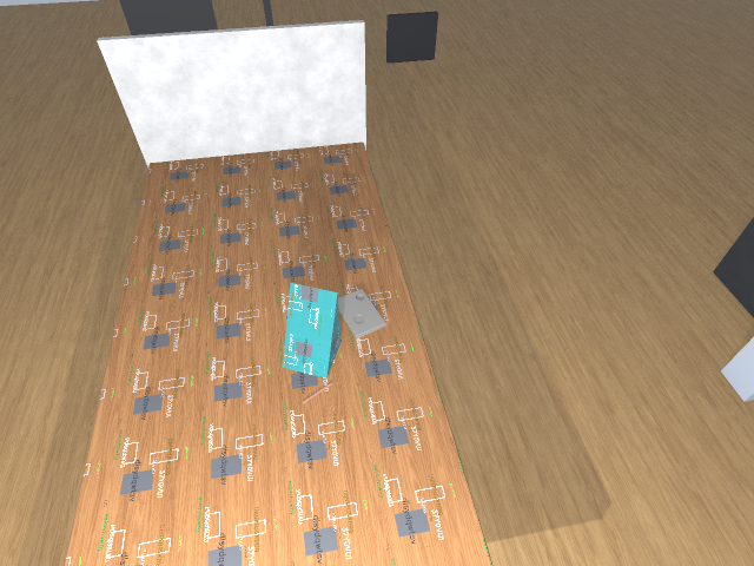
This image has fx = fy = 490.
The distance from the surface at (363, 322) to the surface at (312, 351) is 157 mm.
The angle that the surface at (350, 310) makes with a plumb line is 89 deg.
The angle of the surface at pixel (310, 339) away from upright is 31 deg.
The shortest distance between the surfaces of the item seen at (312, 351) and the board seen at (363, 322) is 33 mm.
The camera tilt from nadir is 42 deg.
